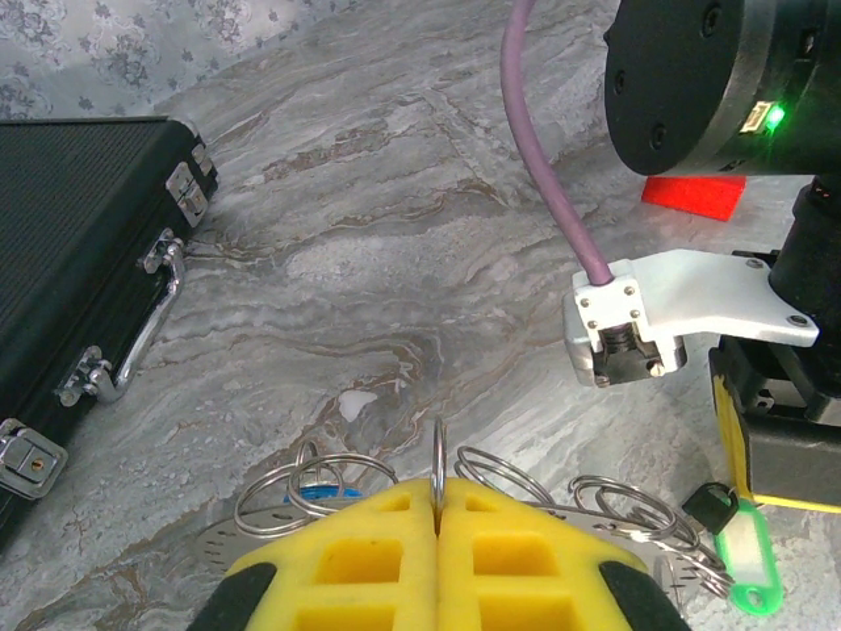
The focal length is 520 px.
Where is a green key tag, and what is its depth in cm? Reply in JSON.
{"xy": [743, 544], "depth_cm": 22.7}
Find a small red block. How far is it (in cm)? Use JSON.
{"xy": [714, 197], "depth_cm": 34.6}
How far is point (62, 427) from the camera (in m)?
0.266
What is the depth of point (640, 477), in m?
0.251
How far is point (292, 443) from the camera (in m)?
0.278
